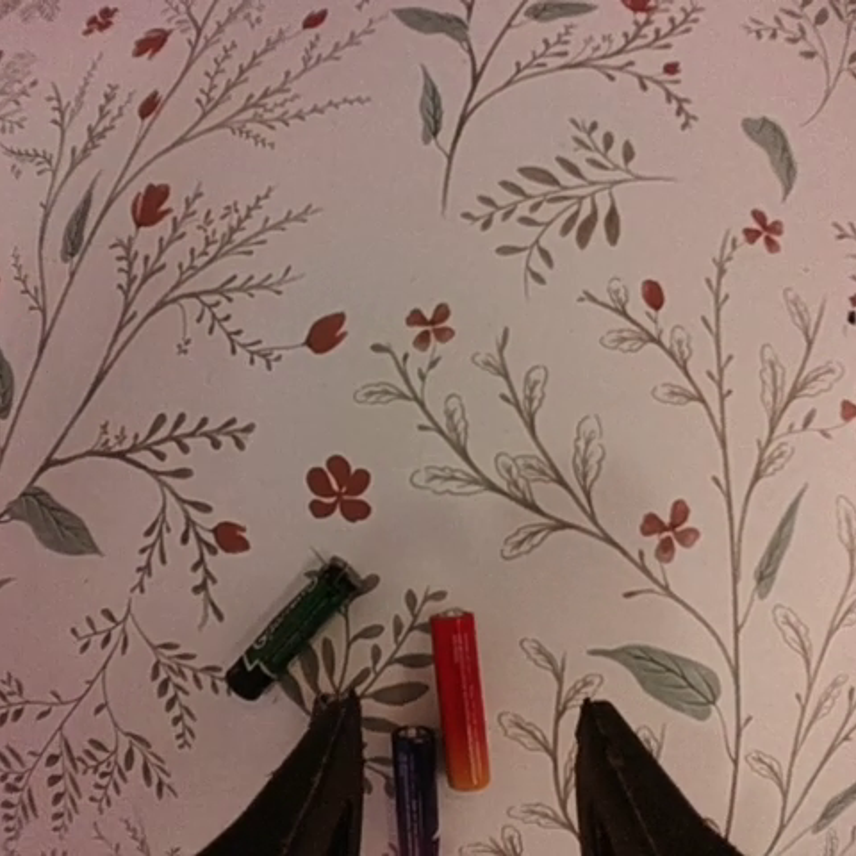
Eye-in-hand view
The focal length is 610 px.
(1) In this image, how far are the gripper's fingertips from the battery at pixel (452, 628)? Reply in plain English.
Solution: Looks like 36 millimetres.
